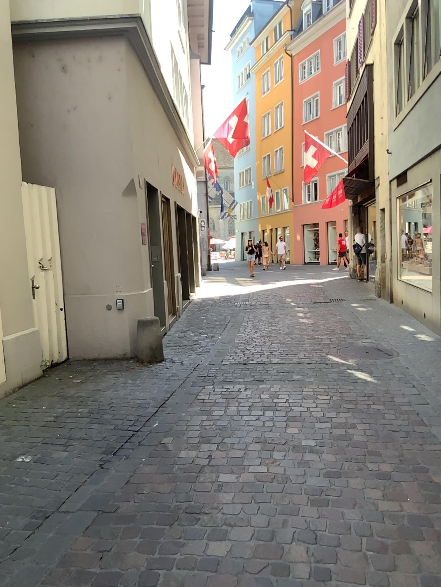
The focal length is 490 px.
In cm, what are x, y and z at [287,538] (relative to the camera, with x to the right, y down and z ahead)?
(30, 115, 227)

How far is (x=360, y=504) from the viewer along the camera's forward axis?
8.40 feet

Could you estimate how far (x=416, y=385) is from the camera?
461 centimetres

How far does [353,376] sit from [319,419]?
128cm

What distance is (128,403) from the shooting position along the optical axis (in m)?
4.39

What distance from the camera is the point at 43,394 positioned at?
4703 mm

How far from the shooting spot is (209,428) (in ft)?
12.2

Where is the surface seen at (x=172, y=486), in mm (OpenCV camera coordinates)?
(-284, 1127, 2840)

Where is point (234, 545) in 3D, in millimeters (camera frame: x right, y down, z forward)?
(59, 1156, 2230)

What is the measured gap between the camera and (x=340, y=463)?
305cm

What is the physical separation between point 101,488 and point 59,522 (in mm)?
365

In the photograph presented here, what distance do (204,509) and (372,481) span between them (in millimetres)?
981

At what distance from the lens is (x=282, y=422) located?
12.4 feet

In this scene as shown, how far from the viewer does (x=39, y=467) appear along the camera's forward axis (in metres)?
3.16

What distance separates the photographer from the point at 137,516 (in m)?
2.55
